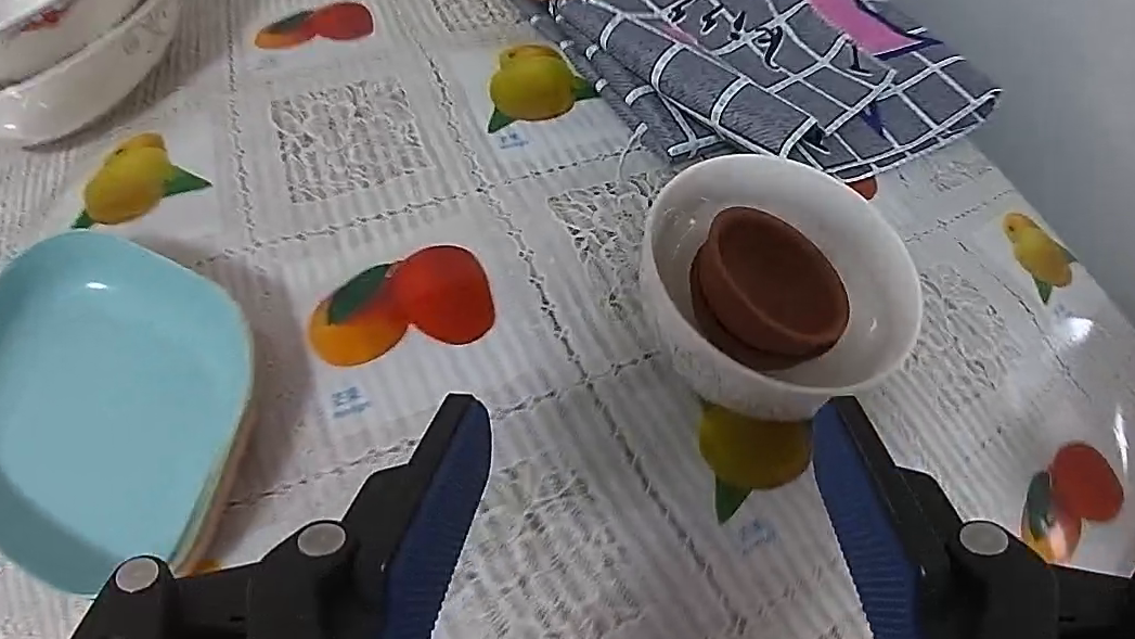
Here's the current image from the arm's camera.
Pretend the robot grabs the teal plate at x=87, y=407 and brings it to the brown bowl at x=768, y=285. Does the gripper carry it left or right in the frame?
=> Right
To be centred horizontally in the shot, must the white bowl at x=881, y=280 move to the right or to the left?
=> Left
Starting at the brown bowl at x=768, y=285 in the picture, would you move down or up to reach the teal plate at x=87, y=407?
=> Down
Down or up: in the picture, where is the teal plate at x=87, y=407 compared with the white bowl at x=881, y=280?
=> Down
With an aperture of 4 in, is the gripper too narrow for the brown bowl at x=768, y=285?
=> No
